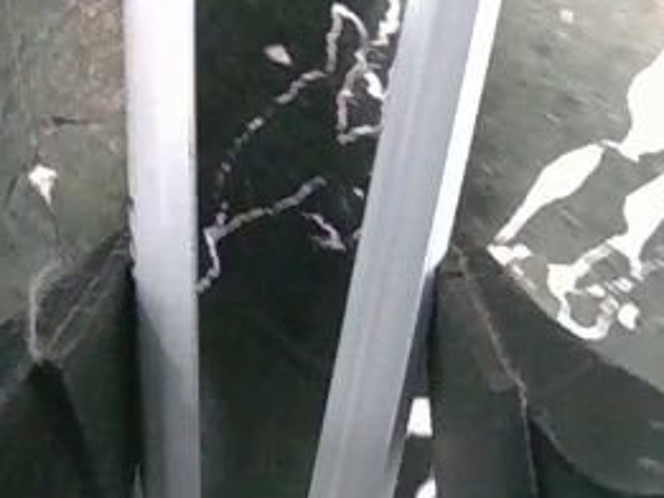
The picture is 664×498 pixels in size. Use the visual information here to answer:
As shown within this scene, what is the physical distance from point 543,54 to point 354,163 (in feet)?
0.112

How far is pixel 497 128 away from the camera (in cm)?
17.3

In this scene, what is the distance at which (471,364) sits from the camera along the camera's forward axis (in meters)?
0.098

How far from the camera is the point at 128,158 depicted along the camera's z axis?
171 mm

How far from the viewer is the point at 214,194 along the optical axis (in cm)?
17.8

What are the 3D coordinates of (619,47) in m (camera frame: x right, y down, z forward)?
(0.044, -0.031, 0.168)

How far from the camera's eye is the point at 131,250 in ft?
0.455

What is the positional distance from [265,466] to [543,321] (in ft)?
0.311

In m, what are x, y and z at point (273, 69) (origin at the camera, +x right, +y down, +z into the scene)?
(-0.009, -0.028, 0.170)

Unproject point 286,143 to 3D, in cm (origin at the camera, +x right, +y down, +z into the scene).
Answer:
(-0.7, -1.7, 17.4)

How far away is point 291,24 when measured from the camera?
0.168m

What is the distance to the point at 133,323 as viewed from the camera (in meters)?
0.127

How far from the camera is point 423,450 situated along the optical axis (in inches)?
7.58

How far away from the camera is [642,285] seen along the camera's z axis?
0.182 meters
